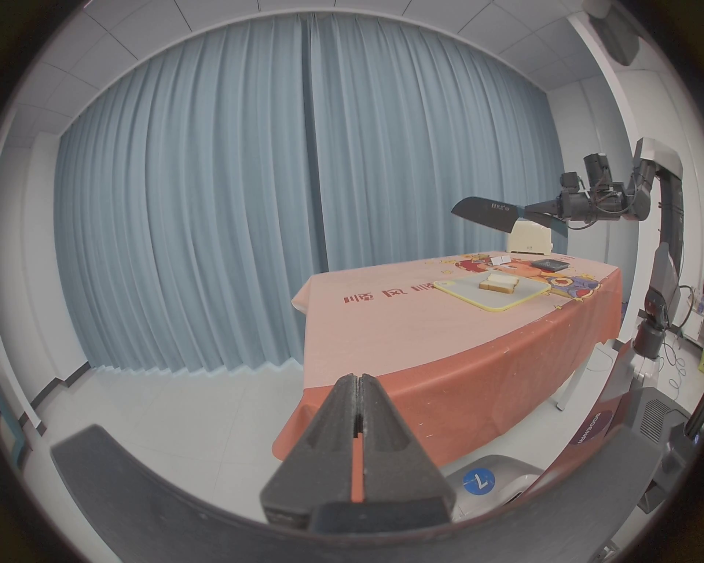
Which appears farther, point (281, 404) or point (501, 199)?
point (501, 199)

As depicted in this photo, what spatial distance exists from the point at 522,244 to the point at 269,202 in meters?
1.377

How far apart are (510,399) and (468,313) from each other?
15.2 cm

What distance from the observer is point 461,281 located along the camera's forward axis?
0.455m

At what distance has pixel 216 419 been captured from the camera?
804 mm

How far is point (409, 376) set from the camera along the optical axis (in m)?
0.182

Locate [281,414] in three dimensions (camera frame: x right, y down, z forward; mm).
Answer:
(-389, 754, 893)

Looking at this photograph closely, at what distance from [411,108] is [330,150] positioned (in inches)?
27.92

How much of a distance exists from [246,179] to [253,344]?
3.719 feet

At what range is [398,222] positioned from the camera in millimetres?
1239

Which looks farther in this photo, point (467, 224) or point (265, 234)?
point (467, 224)

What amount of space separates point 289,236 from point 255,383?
40.40 inches

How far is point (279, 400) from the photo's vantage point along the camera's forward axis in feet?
3.285

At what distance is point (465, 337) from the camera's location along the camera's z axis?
231mm

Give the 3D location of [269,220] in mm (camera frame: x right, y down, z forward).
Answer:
(-488, -359, 1061)

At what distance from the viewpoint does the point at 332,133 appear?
3.359 ft

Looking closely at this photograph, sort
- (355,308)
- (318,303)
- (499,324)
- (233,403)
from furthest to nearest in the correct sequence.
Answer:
(233,403)
(318,303)
(355,308)
(499,324)

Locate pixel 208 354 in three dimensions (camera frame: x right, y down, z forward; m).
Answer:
(-1.098, 0.574, 1.203)

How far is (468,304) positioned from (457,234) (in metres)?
1.223

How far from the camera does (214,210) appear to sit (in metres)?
0.969

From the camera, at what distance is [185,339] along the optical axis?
3.679ft

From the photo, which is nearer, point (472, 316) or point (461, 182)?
point (472, 316)

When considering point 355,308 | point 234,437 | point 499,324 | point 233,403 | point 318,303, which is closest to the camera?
point 499,324
